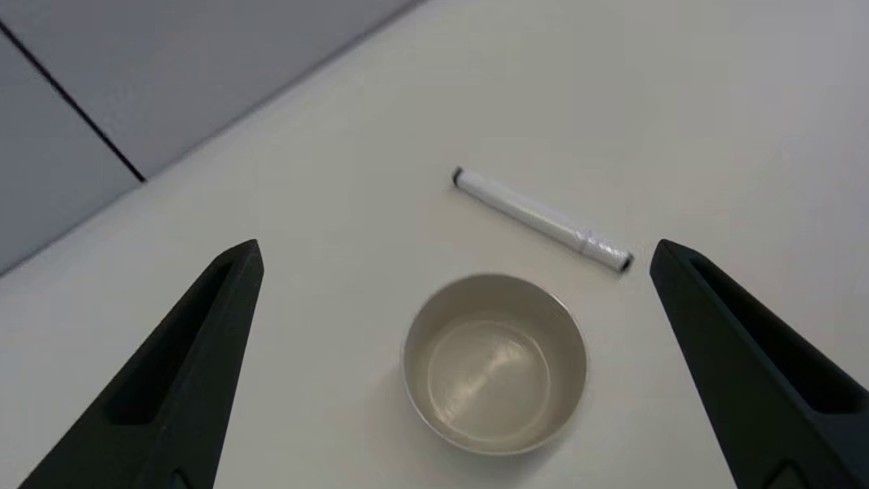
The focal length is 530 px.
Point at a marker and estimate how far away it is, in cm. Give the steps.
Position in the image: (543, 219)
Edges: (454, 174), (630, 266)
Size in the image = sqrt((630 - 454)**2 + (266 - 174)**2) = 199 px
Actual size ~ 15.5 cm
Distance from the camera = focal length * actual size / size in the image = 530 * 15.5 / 199 = 41.3 cm
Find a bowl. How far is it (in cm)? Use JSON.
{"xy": [495, 365], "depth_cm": 36.7}
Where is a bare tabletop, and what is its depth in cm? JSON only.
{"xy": [709, 103], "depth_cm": 45.0}
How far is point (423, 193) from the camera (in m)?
0.435
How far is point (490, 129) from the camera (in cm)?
45.6
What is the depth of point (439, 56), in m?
0.495
